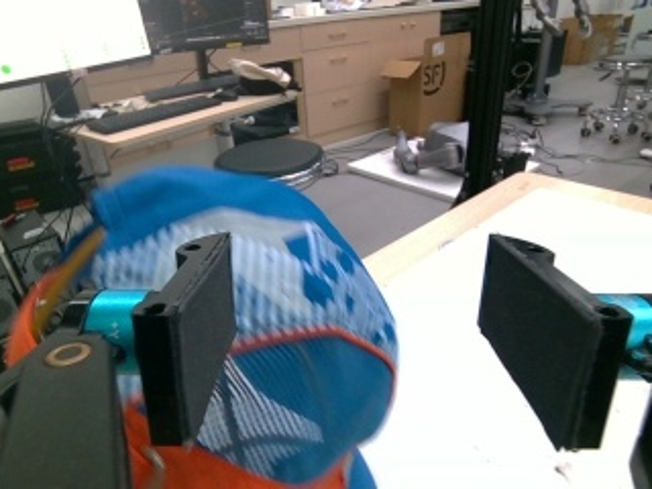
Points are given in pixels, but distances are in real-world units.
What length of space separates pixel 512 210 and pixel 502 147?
81.54 inches

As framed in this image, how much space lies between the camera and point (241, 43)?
71.48 inches

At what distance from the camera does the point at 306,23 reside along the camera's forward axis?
2.716 metres

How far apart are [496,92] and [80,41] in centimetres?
133.6

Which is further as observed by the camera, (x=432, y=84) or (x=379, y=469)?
(x=432, y=84)

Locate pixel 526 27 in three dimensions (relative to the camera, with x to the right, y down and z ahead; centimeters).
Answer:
(159.6, -172.7, 353.1)

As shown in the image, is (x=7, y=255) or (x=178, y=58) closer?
(x=7, y=255)

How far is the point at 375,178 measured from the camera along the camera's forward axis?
2.514 meters

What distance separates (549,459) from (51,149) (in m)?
2.596

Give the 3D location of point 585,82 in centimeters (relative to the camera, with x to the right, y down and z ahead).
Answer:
(238.8, -149.0, 409.1)

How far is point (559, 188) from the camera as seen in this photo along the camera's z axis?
0.802 m

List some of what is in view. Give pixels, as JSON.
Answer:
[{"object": "cap", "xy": [300, 306]}]

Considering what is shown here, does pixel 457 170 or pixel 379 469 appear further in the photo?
pixel 457 170

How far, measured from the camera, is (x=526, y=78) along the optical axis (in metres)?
3.531

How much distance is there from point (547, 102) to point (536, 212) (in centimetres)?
324.5

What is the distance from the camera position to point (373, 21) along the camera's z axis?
118.73 inches

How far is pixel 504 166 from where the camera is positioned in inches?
89.82

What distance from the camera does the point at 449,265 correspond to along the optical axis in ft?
1.864
